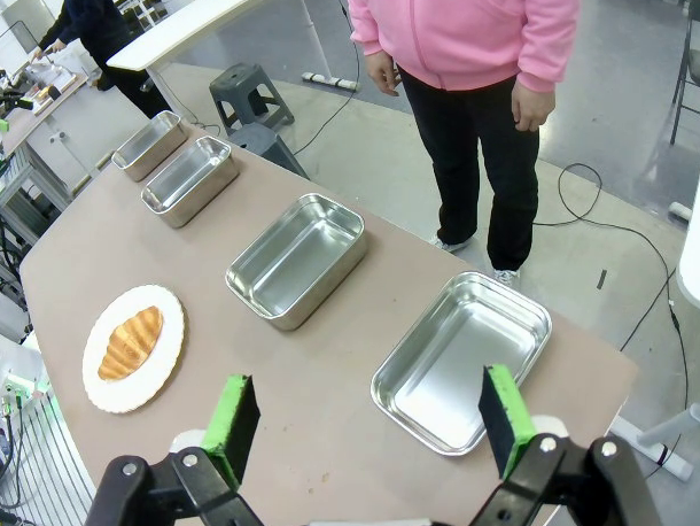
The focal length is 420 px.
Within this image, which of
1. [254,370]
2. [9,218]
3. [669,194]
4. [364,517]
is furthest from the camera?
[9,218]

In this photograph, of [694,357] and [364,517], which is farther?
[694,357]

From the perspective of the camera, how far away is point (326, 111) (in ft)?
7.949

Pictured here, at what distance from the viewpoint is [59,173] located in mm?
2655

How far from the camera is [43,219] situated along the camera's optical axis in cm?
229.6

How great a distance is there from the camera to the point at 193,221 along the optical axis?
0.723 meters

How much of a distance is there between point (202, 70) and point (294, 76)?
4.286 feet

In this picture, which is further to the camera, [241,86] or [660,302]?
[241,86]

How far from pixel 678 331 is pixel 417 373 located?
1282mm

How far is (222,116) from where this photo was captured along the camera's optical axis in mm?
2497

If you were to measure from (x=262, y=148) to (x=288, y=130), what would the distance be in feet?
3.014

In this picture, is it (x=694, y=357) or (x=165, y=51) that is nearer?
(x=694, y=357)

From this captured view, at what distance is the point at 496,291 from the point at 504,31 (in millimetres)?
506

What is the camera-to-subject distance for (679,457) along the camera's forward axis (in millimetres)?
885

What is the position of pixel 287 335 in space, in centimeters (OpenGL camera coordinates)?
(-8.2, -9.6, -53.6)

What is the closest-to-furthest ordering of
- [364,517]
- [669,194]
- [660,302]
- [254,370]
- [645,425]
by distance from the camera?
[364,517], [254,370], [645,425], [660,302], [669,194]

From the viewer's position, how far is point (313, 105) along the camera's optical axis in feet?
8.211

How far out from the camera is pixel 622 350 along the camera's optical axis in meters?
1.173

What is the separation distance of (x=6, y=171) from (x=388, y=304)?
2289mm

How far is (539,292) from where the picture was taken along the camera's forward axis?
1.388 metres

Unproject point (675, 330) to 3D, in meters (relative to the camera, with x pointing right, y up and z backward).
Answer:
(1.151, -0.234, -1.132)

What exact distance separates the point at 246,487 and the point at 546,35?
2.673 ft

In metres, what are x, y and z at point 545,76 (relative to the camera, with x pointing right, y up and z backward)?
(0.354, 0.338, -0.640)
